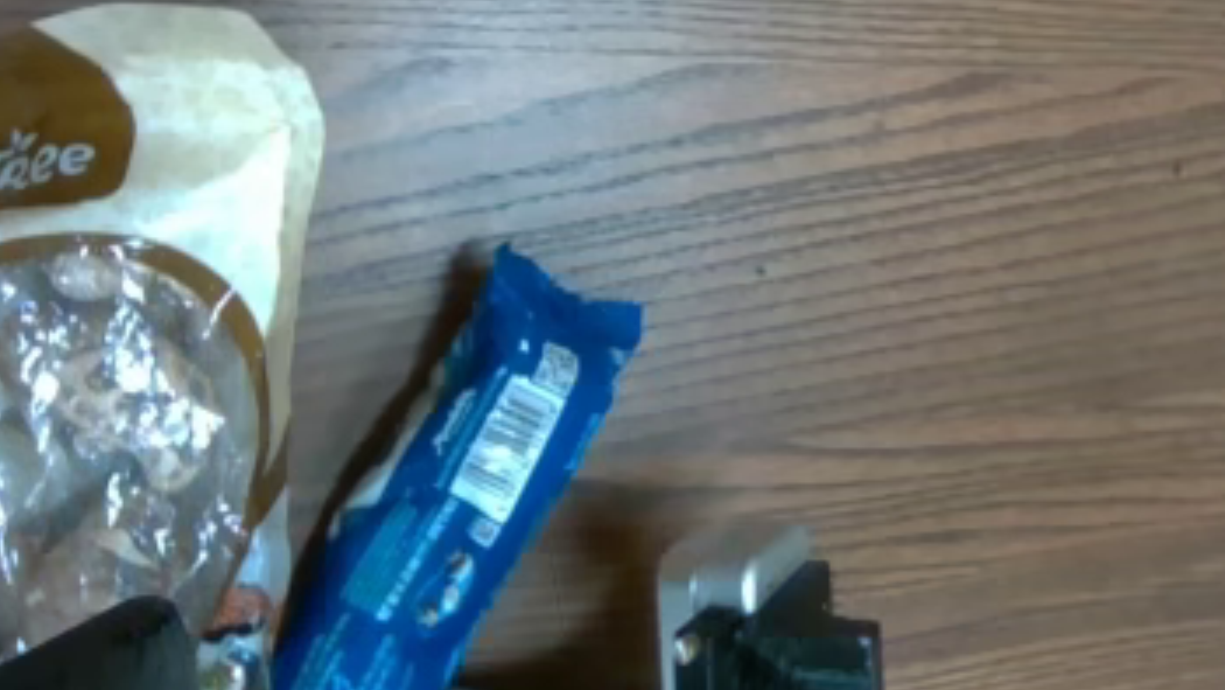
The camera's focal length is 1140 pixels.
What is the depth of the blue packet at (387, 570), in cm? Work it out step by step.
Actual size: about 4.5 cm
Endpoints: (328, 536), (477, 622)
Apparent size = sqrt((477 - 328)^2 + (622 - 536)^2) = 172 px
Depth = focal length * actual size / apparent size = 1140 * 4.5 / 172 = 29.8 cm
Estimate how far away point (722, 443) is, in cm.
36.1
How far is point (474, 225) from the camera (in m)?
0.327
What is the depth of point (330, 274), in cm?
31.2
